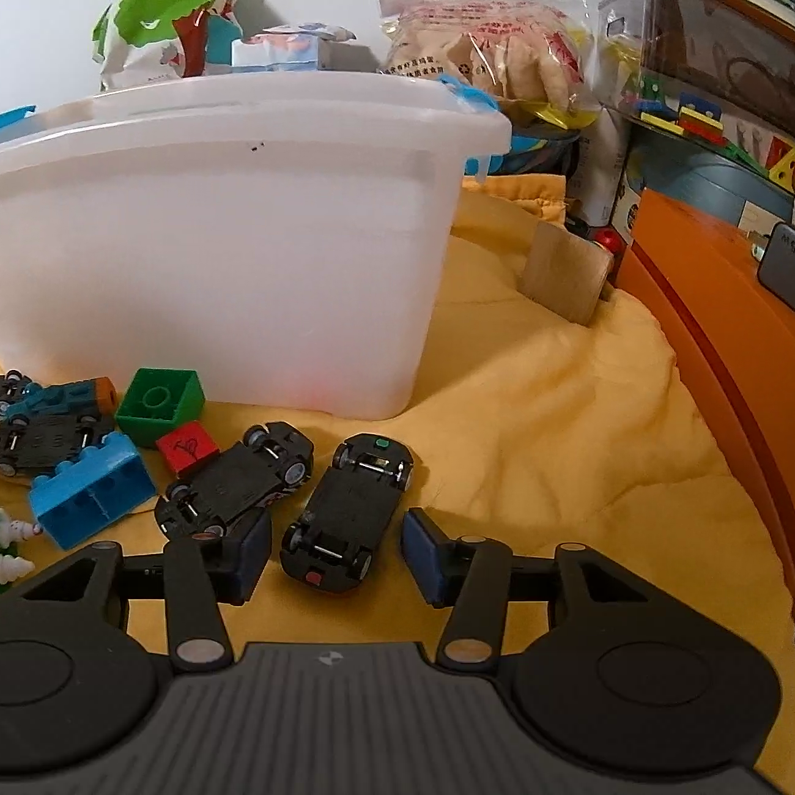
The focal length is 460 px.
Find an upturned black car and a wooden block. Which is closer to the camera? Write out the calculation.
Upturned black car: at (346, 507), depth ≈ 15.7 cm
Wooden block: at (566, 275), depth ≈ 28.1 cm
Depths: 15.7 < 28.1
Closer to the camera: upturned black car
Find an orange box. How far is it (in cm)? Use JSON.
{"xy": [721, 366], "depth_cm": 18.7}
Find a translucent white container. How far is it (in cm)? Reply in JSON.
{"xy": [197, 257], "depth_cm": 15.6}
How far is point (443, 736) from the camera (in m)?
0.04
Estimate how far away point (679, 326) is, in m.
0.23
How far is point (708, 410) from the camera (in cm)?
19.3
